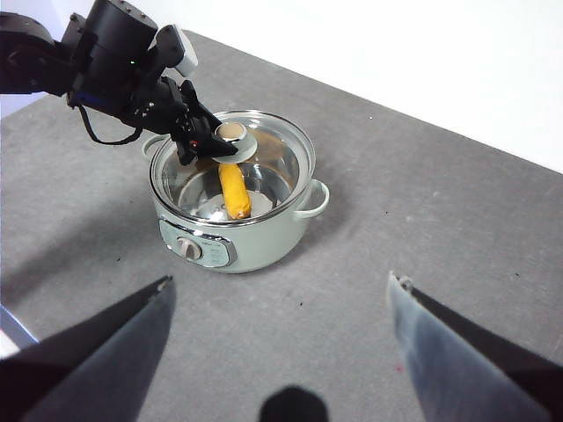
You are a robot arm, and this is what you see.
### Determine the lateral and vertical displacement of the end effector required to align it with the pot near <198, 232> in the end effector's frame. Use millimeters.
left by 119 mm / down by 146 mm

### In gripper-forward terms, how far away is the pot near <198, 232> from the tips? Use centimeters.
~36.5 cm

